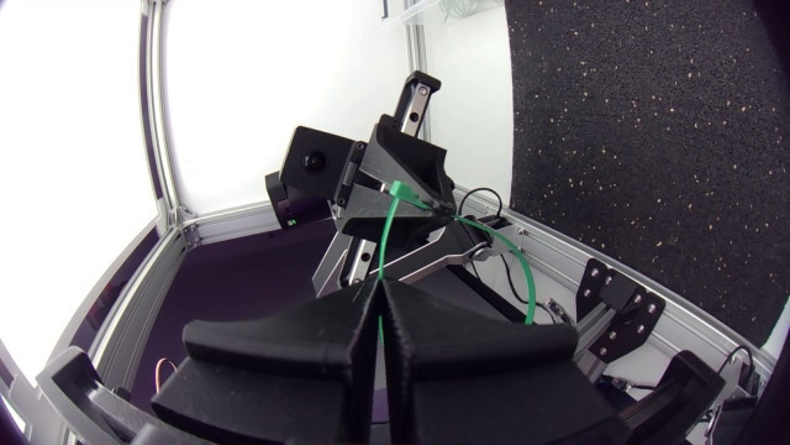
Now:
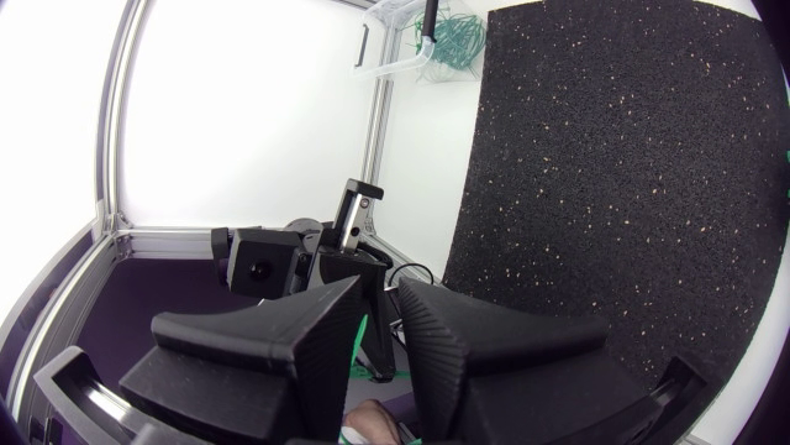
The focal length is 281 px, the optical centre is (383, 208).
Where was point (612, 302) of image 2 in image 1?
[676, 195]
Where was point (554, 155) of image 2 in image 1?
[589, 57]
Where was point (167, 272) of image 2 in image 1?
[238, 264]
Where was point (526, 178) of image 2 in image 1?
[569, 85]
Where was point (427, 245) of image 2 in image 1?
[489, 175]
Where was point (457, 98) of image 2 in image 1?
[486, 27]
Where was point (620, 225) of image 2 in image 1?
[666, 114]
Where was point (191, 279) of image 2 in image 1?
[263, 266]
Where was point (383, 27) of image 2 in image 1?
out of view
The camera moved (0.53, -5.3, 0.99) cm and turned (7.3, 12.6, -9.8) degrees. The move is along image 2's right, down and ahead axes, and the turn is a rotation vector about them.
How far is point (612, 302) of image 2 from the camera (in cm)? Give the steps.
Match in image 1: (676, 195)
Lens distortion: too large to triangulate
Estimated depth ≈ 27.2 cm
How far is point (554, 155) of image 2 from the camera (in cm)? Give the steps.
Match in image 1: (589, 57)
Lens distortion: too large to triangulate
Estimated depth ≈ 36.4 cm
